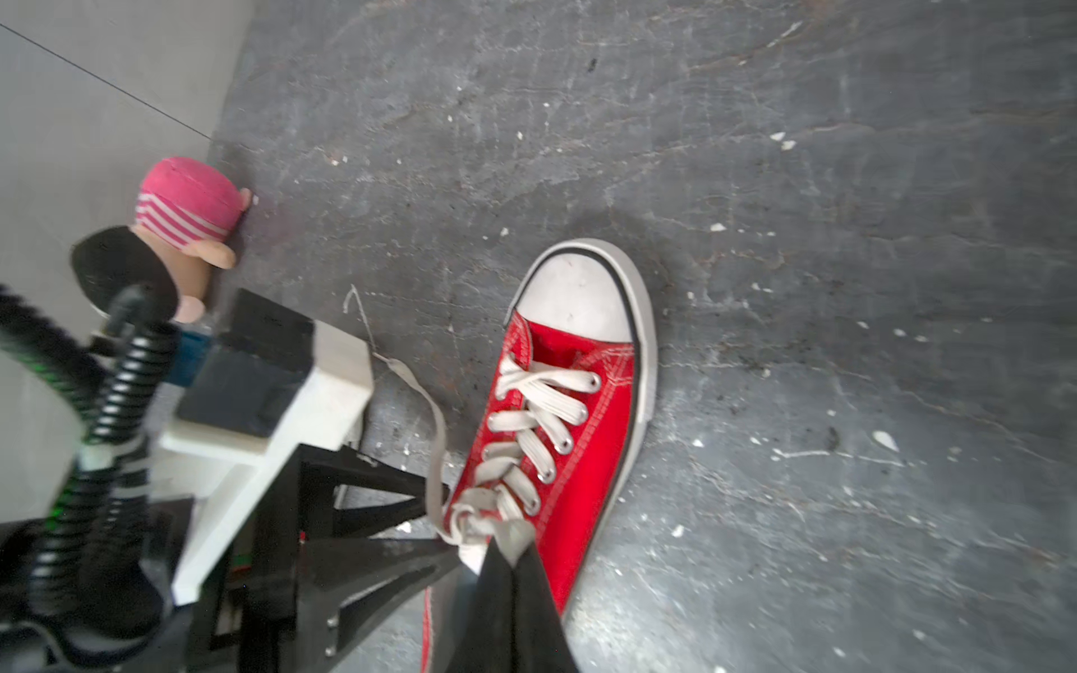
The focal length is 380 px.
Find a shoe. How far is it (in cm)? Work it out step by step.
Location: (570, 405)
Edges: (475, 438), (615, 501)
Apparent size = √((615 − 475)² + (501 − 438)²) = 154 px
True size ≈ 8.0 cm
Distance from the camera = focal length × true size / apparent size = 380 × 8.0 / 154 = 19.7 cm
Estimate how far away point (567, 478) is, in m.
0.18
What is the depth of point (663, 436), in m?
0.21
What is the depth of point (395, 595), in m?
0.17
